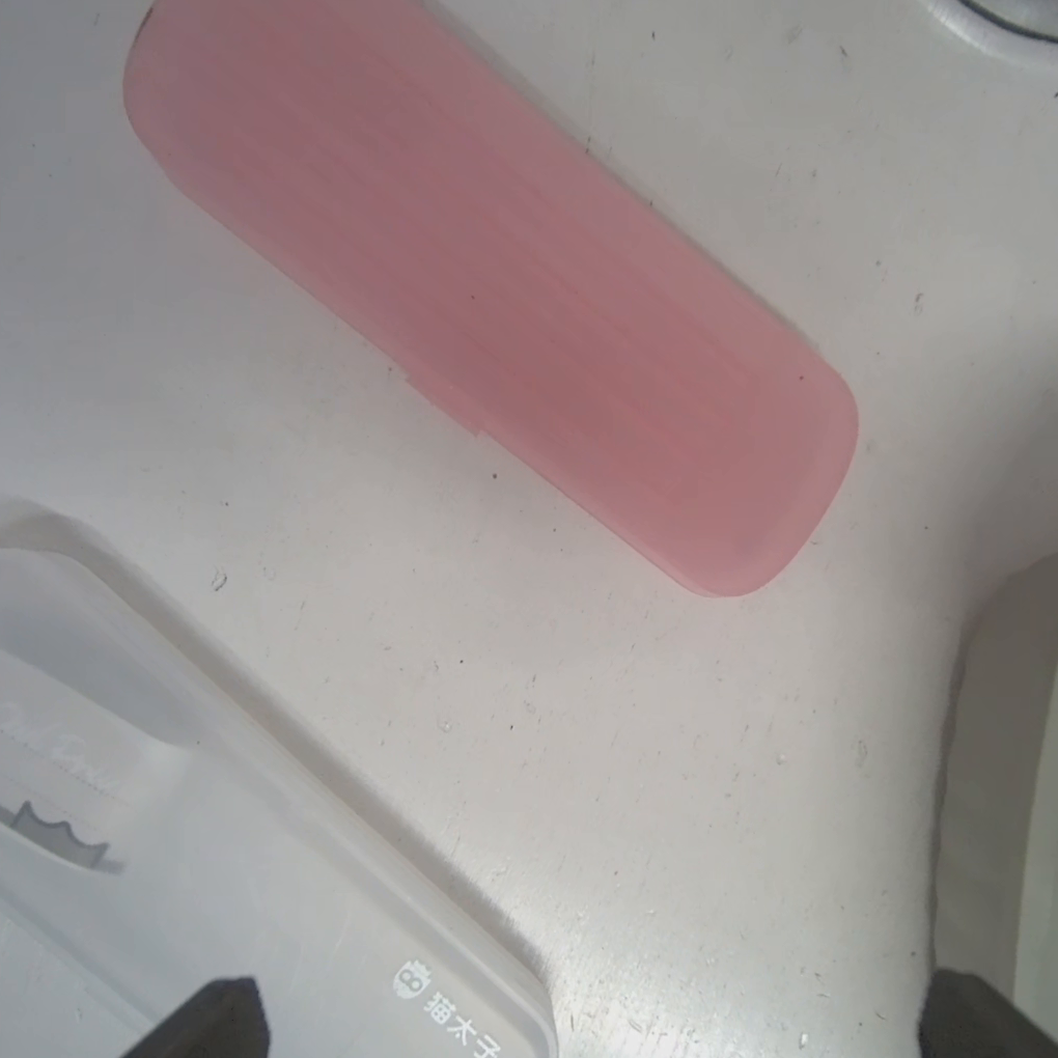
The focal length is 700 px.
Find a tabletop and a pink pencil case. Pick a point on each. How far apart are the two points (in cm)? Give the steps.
Tabletop: at (581, 742), depth ≈ 22.4 cm
Pink pencil case: at (496, 255), depth ≈ 22.1 cm
Gap across the image ≈ 14.8 cm
Depth gap = 22.4 - 22.1 = 0.3 cm
Straight-line distance = √(gap across the image² + depth gap²) = √(14.8² + 0.3²) = 14.8 cm
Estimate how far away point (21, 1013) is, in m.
0.21
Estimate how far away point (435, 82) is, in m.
0.22
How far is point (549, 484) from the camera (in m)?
0.22
